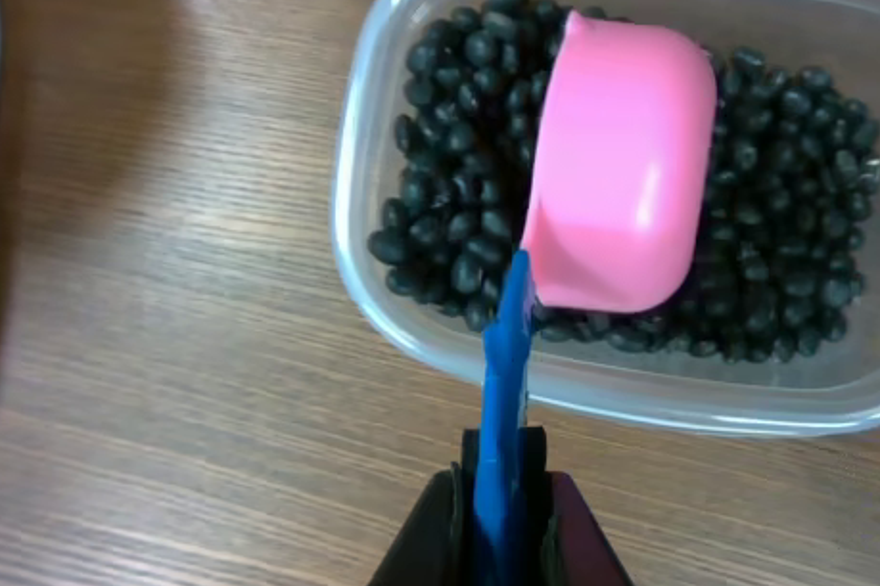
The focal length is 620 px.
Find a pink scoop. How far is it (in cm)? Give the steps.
Location: (629, 112)
Edges: (535, 155), (702, 181)
Apparent size = sqrt((702 - 535)**2 + (181 - 155)**2) = 169 px
True size ~ 3.7 cm
Depth = focal length * true size / apparent size = 620 * 3.7 / 169 = 13.6 cm
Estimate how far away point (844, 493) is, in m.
0.213
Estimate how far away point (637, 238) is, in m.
0.135
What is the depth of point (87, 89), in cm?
24.6
